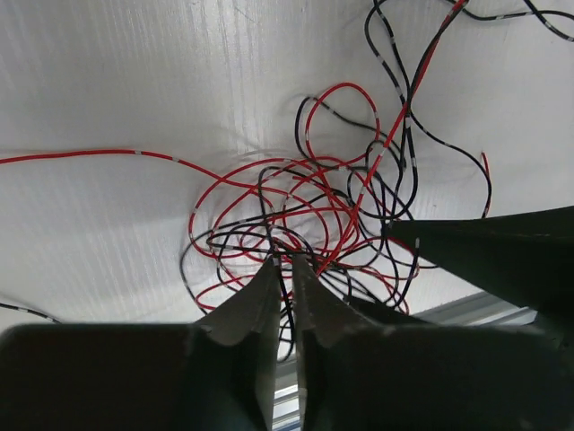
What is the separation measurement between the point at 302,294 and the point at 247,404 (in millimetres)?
39

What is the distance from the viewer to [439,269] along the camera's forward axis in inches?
9.96

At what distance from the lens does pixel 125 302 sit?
0.587ft

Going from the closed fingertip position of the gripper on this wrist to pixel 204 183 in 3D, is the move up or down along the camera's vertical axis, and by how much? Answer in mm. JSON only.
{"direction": "up", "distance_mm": 35}

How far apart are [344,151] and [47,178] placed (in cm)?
12.7

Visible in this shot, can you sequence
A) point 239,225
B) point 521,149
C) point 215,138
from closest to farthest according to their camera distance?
point 215,138, point 239,225, point 521,149

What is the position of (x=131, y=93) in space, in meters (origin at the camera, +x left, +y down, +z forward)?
(0.053, -0.047, 0.126)

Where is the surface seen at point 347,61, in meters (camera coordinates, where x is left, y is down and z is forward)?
(-0.029, -0.068, 0.144)

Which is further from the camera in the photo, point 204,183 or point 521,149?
point 521,149

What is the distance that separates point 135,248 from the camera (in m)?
0.16

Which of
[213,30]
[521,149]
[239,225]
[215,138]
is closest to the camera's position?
[213,30]

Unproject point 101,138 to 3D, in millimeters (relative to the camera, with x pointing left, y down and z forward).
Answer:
(67, -32, 132)

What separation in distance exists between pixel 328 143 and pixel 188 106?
65mm

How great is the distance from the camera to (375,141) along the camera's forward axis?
6.74 inches

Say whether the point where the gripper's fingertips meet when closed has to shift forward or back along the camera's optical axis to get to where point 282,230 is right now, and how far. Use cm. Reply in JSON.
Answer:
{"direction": "forward", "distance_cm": 3.5}

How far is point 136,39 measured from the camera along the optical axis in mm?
118

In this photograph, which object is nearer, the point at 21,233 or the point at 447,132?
the point at 21,233

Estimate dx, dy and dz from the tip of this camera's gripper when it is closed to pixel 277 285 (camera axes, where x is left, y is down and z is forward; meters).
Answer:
(-0.001, 0.004, -0.030)

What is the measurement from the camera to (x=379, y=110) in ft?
0.53

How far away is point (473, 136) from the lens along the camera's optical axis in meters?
0.19

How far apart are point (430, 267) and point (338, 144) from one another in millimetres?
132

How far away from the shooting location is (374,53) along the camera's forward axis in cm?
14.6

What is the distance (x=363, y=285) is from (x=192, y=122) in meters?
0.15

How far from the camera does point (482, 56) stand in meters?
0.16

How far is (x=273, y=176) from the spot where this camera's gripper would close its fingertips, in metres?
0.04

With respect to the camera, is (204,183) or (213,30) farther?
(204,183)

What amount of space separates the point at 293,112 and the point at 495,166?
0.460ft
